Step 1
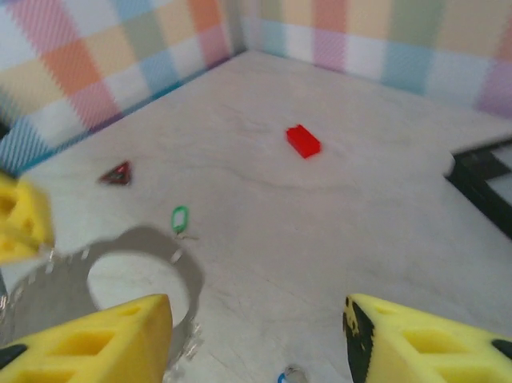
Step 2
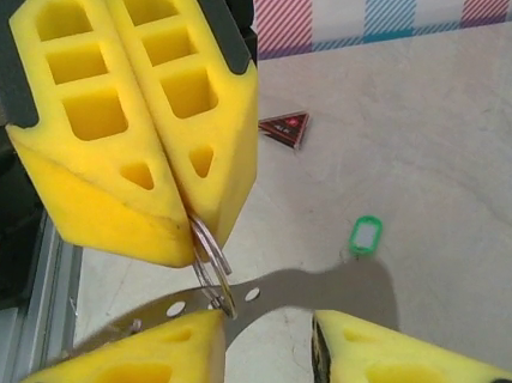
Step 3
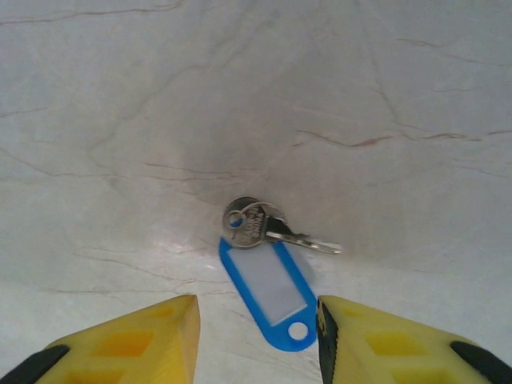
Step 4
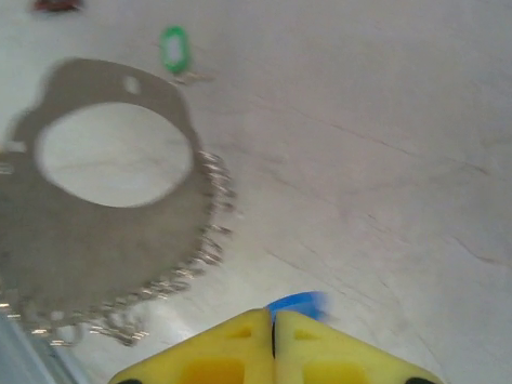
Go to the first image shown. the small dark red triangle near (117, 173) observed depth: 21.7 inches
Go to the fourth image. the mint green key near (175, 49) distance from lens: 14.5 inches
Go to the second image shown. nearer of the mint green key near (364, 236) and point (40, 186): Point (40, 186)
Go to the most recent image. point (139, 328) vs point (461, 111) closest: Point (461, 111)
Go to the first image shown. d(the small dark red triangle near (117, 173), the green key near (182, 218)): 7.0 inches
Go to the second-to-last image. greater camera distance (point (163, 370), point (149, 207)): Point (149, 207)
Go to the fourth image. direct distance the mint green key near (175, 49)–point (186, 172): 4.6 inches
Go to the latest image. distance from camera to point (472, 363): 9.2 inches
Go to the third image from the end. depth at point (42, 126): 3.4 inches
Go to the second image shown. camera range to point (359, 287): 14.1 inches
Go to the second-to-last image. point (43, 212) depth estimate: 4.7 inches
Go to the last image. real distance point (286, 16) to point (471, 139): 6.8 inches
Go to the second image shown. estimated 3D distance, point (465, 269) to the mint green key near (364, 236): 3.2 inches
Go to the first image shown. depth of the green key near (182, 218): 18.0 inches
